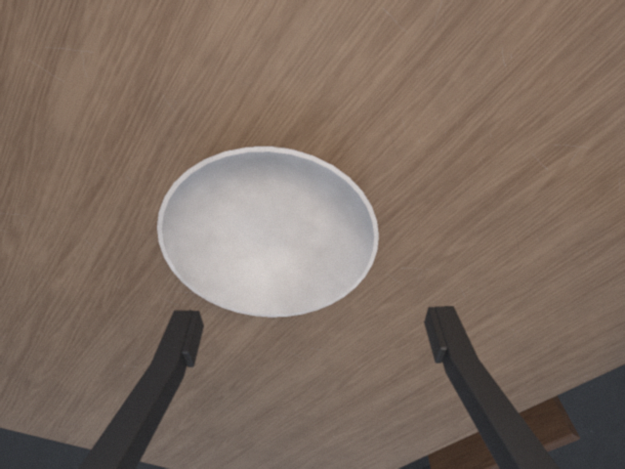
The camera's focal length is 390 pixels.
How far into the scene is the bowl seen at x=268, y=232, counting from the camera?
A) 62.4 centimeters
B) 44.4 centimeters
C) 31.6 centimeters
D) 87.8 centimeters
C
how far away is point x=245, y=307 from the camera in this shot
A) 172.6 centimeters
B) 98.3 centimeters
C) 31.9 centimeters
D) 56.0 centimeters
C
Find the distance between point x=303, y=37 and the camera.
A) 12.8 centimeters
B) 22.9 centimeters
C) 41.2 centimeters
B
